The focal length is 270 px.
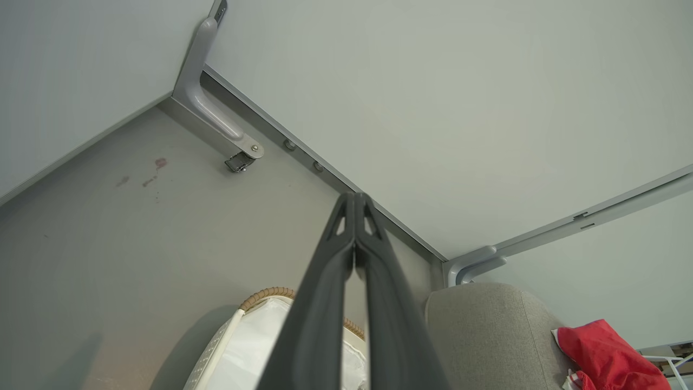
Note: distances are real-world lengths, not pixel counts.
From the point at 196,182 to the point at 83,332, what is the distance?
0.29 m

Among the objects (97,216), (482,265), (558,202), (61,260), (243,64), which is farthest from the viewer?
(482,265)

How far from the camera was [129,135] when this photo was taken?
485mm

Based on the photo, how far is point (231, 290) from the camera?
18.82 inches

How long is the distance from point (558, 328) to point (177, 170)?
2.644 ft

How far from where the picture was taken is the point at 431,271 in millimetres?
934

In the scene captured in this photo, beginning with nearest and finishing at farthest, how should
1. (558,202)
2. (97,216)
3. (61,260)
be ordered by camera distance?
(61,260) → (97,216) → (558,202)

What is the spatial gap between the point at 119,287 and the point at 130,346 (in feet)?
0.28

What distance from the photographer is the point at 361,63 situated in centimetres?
53.5

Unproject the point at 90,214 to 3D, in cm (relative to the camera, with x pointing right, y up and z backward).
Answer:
(-40.1, -4.5, -39.1)

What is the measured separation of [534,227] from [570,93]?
0.40 metres

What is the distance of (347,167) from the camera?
71.7 cm

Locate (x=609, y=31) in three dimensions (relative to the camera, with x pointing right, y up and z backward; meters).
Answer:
(0.438, 0.260, -0.420)

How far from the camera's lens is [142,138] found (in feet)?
1.63

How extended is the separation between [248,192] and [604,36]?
736 millimetres

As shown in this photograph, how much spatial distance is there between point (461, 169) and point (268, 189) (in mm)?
481

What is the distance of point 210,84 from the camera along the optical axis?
64.1 centimetres

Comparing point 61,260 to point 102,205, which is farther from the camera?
point 102,205

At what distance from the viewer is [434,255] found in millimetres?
903

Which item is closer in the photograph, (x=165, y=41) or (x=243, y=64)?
(x=165, y=41)

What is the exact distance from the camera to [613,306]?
0.91 m

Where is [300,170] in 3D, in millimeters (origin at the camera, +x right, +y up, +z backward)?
(-136, 43, -747)

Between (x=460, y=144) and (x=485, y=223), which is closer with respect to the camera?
(x=460, y=144)
